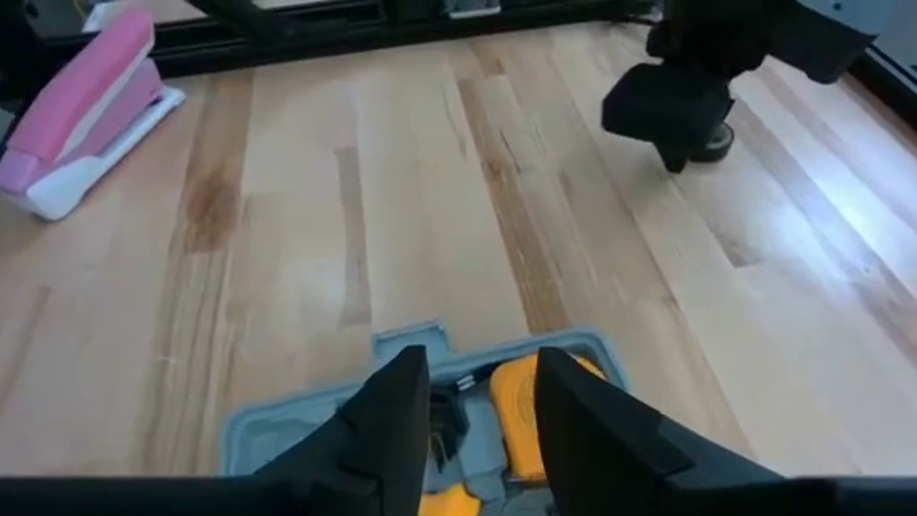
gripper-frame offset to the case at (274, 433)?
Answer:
3.9 inches left, then 4.3 inches down, then 5.1 inches forward
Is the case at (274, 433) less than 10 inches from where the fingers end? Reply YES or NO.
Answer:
YES
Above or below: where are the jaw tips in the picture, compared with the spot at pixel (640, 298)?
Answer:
below
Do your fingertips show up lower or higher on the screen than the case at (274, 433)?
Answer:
higher
